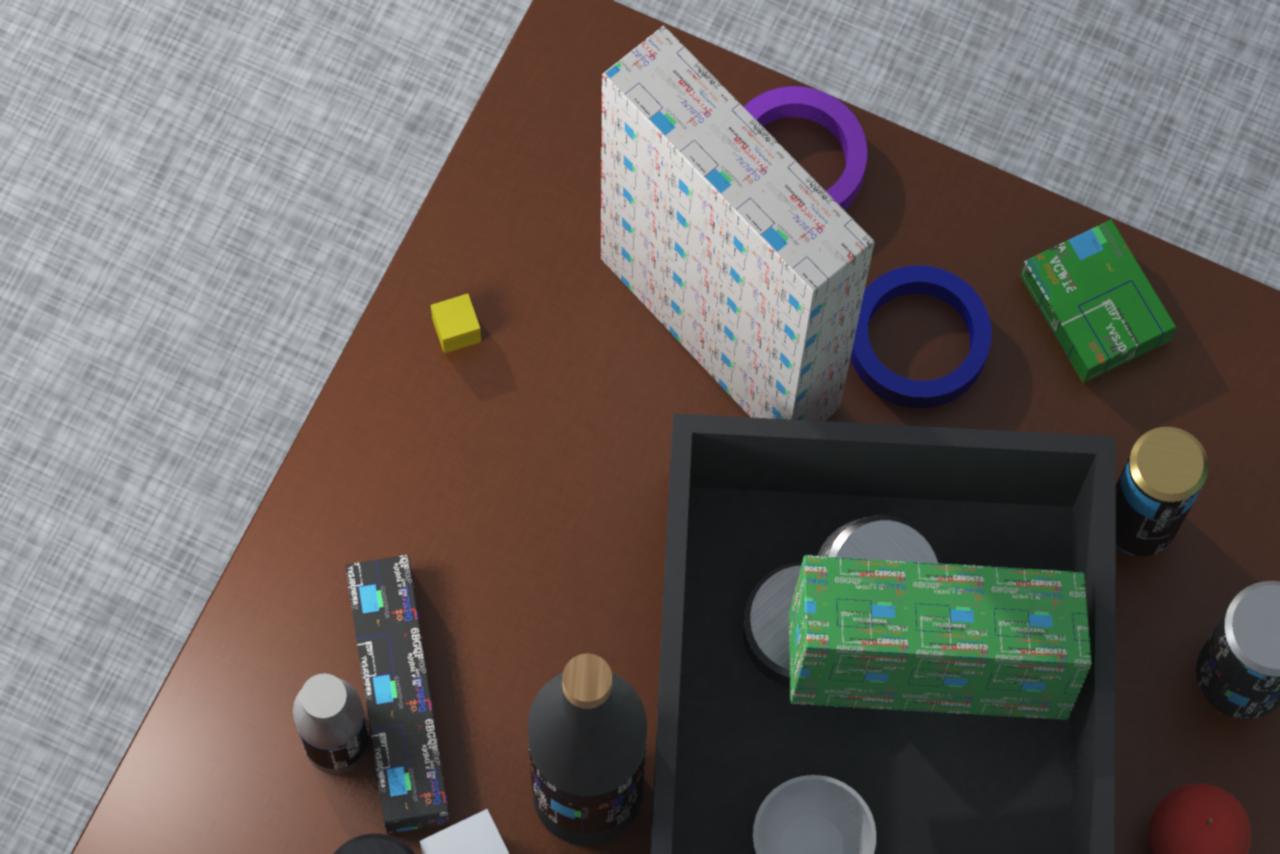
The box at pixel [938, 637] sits 2.2 m from the camera.
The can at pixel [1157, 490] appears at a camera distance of 2.3 m.
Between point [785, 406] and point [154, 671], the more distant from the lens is point [154, 671].
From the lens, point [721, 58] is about 2.5 m away.
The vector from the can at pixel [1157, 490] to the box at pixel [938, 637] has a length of 0.2 m.
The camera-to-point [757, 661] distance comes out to 2.3 m.
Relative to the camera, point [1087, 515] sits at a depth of 2.3 m.
